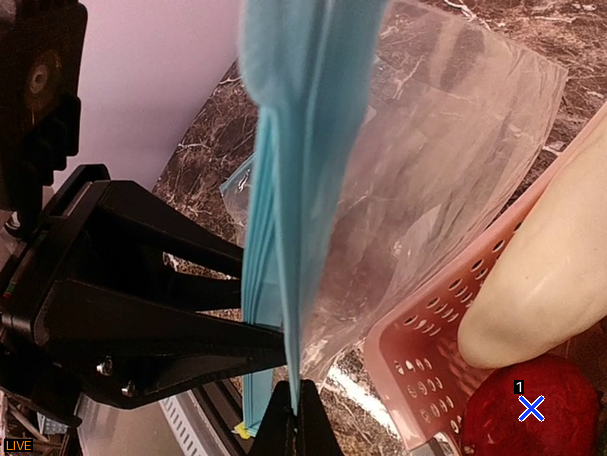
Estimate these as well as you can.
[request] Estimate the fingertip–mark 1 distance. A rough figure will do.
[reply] My estimate: 102 mm.
